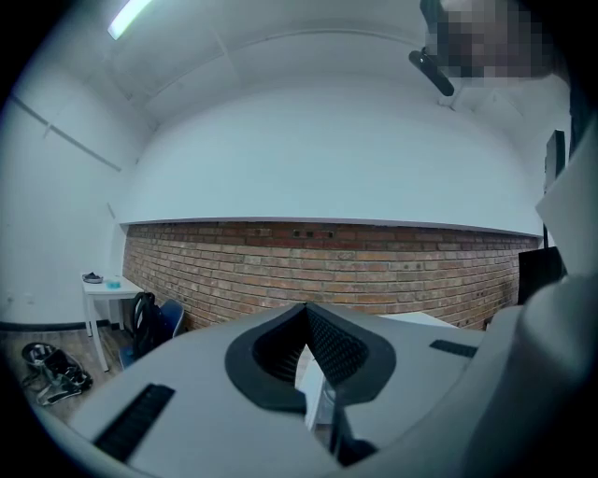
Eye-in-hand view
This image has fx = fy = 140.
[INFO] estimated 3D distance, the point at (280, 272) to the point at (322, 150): 78.0 cm.
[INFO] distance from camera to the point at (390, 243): 75.2 cm.
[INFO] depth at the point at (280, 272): 81.2 cm.
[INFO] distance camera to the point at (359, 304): 70.9 cm.
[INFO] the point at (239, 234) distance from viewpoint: 90.4 cm.
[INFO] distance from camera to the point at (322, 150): 78.1 cm.
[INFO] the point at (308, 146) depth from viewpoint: 80.2 cm.
